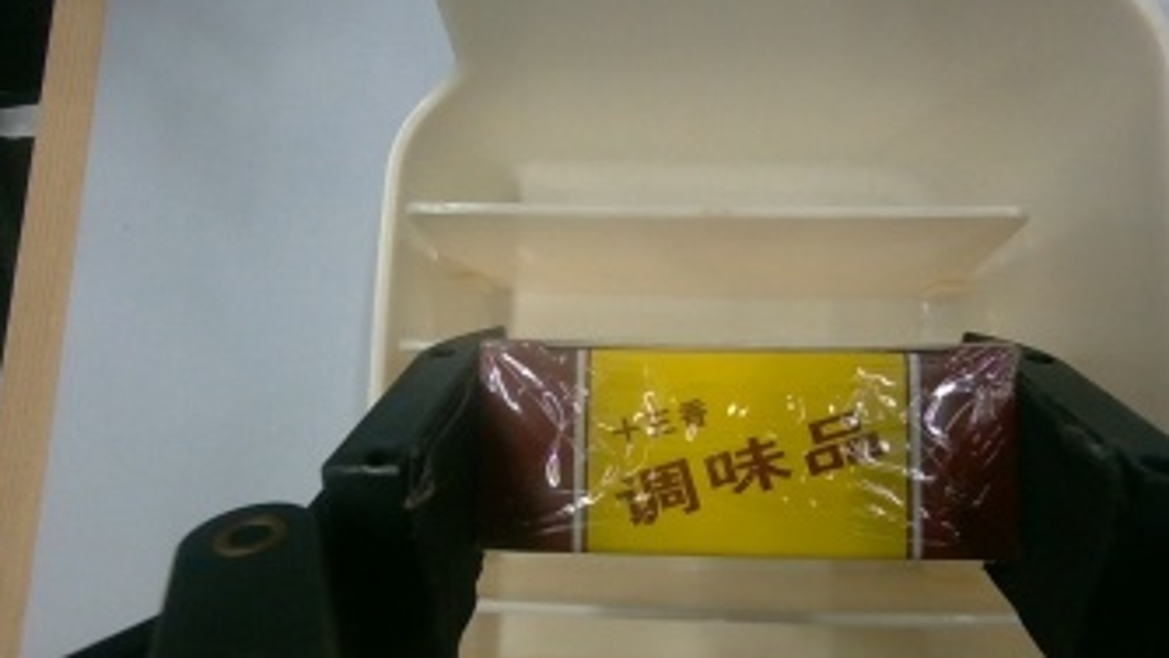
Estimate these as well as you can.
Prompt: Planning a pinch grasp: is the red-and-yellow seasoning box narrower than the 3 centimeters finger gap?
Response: yes

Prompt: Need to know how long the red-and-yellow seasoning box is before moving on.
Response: The overall length of the red-and-yellow seasoning box works out to 5.2 centimeters.

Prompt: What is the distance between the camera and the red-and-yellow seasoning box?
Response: The distance from the camera to the red-and-yellow seasoning box is 7.3 centimeters.

